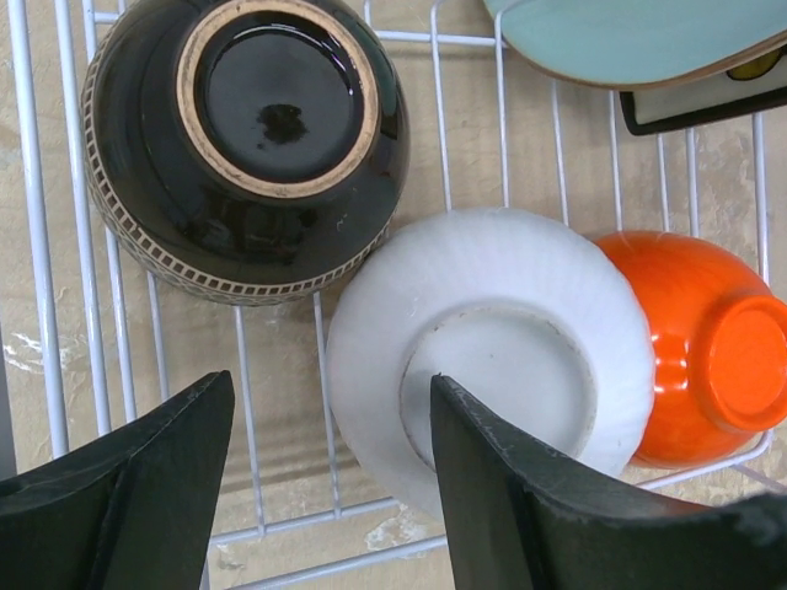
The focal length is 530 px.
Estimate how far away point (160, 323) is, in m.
0.21
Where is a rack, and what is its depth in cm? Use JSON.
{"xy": [328, 515], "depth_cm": 23.3}
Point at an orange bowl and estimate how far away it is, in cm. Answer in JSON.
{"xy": [727, 337], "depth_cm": 19.5}
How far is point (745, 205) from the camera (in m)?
0.31
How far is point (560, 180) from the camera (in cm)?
26.3
